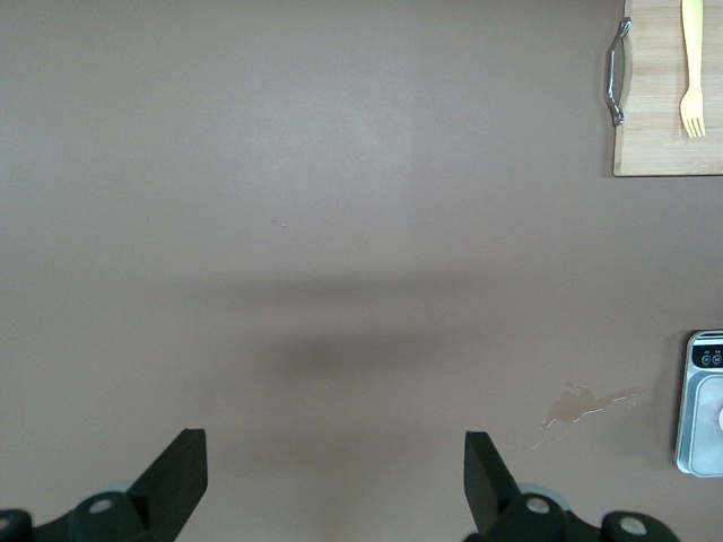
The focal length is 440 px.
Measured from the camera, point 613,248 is 551mm away.
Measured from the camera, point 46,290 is 536mm away.
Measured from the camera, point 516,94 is 511mm away.
